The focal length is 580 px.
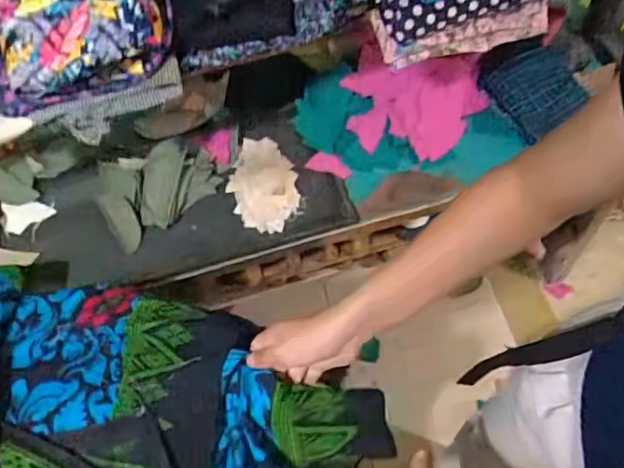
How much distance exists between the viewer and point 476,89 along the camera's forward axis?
0.919m

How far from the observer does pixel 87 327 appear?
2.111ft

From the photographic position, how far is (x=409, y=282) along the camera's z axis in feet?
1.611

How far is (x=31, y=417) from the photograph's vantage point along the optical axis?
617 mm

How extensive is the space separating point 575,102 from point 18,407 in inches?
33.83

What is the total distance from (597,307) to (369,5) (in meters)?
1.038

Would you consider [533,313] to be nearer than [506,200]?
No

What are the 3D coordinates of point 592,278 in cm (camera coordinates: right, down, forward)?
(67.4, 10.6, 138.4)

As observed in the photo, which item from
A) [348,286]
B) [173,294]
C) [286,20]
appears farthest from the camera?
[348,286]

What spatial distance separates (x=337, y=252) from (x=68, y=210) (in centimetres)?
45.7

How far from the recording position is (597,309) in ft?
4.530

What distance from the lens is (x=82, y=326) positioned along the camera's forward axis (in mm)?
644

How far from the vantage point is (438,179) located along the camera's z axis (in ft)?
2.849

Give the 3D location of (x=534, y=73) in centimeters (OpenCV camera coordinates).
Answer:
(35.3, -25.5, 91.4)

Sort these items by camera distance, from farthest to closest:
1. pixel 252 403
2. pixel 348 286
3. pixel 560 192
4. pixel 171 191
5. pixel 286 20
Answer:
pixel 348 286 > pixel 171 191 > pixel 286 20 > pixel 252 403 > pixel 560 192

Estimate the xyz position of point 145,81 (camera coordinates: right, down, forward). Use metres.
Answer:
(-0.179, -0.164, 0.621)

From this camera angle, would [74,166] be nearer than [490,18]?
No

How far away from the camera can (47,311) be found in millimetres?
685

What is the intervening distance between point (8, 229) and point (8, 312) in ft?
0.764

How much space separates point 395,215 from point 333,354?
386mm

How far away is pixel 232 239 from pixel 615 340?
0.496m

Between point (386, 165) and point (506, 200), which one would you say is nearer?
point (506, 200)

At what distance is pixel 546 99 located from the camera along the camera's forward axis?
89.4cm
